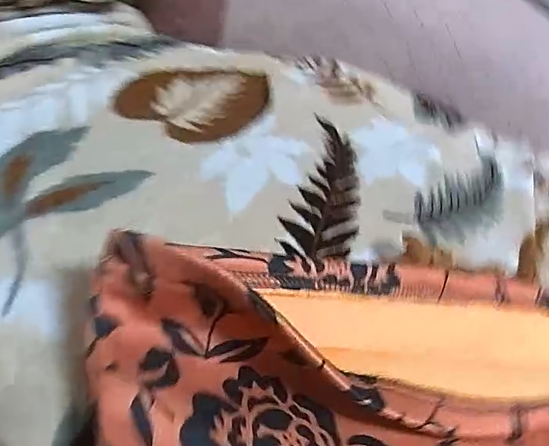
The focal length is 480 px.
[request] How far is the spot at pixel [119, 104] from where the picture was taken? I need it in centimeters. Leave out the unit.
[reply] 33.9
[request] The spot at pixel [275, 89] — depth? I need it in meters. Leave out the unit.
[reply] 0.441
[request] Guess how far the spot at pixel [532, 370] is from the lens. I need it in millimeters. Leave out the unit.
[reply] 270
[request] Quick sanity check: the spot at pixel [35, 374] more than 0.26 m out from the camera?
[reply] No.
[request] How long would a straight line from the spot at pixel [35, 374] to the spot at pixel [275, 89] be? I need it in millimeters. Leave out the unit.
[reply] 343
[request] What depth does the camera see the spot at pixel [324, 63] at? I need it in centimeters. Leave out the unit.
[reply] 54.0
